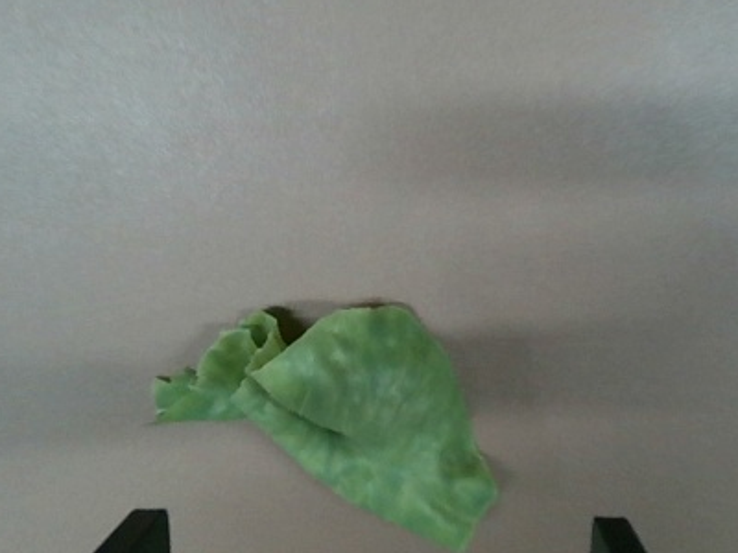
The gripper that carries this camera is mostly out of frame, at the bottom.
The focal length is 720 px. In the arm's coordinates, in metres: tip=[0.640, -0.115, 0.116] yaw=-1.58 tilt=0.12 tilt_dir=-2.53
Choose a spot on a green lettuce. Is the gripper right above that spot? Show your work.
Green lettuce: pixel (353, 417)
Spot straight below the gripper: (378, 409)
Gap right in the image ≈ -0.009 m
Gap up in the image ≈ -0.002 m
Image right, in the arm's axes = (cos(yaw), sin(yaw)) = (cos(-1.58), sin(-1.58)) = (-0.009, -1.000)
Image up, in the arm's axes = (-sin(yaw), cos(yaw)) = (1.000, -0.009)
Move = gap right × image right + gap up × image up = -0.009 × (-0.009, -1.000) + (-0.002) × (1.000, -0.009) = (-0.002, 0.009) m
Target = tip + move = (0.640, -0.115) + (-0.002, 0.009) = (0.638, -0.106) m
Distance to move = √((-0.002)² + 0.009²) = 0.009 m
Lined up (within 0.02 m)? 0.009 < 0.02, so yes
